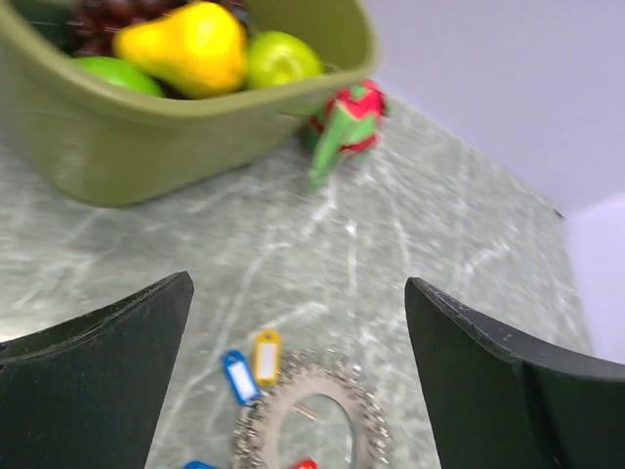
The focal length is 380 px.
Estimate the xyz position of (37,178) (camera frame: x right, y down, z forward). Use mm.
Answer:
(-211, -45, 292)

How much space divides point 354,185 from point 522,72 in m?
0.341

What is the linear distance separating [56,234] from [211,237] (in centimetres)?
12.3

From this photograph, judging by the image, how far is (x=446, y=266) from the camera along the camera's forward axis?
0.553m

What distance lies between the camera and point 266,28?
0.396 m

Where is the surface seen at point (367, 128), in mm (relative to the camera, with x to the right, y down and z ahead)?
(63, -120, 424)

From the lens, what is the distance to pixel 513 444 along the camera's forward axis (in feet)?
0.227

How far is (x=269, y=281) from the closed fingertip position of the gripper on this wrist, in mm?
231

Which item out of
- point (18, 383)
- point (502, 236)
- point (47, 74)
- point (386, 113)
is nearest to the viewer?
point (18, 383)

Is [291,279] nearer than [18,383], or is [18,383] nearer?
[18,383]

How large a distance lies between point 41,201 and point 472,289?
537mm

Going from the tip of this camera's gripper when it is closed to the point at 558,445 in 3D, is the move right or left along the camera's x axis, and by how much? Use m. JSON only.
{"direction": "right", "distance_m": 0.045}

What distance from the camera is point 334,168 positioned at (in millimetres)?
491

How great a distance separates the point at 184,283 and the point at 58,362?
0.070m

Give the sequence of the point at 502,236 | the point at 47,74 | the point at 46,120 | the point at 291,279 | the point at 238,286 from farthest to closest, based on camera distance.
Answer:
the point at 502,236 → the point at 291,279 → the point at 238,286 → the point at 46,120 → the point at 47,74

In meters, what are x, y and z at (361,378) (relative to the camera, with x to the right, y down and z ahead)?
(0.053, 0.147, 0.396)

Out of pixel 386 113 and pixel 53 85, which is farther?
pixel 386 113

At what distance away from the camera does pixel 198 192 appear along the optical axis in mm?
367

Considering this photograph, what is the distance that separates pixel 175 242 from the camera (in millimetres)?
336

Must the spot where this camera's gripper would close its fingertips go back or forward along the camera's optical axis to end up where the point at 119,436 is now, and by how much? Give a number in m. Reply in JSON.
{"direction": "back", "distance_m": 0.054}

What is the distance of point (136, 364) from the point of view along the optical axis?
0.104 m

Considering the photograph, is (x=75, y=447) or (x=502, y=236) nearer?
(x=75, y=447)

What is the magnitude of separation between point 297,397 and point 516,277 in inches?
19.23

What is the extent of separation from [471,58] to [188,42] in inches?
18.73

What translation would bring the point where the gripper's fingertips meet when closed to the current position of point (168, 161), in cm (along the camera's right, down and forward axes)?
(-8.9, -6.7, 10.3)

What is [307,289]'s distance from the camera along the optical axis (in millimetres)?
398

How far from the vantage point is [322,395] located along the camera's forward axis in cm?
36.4
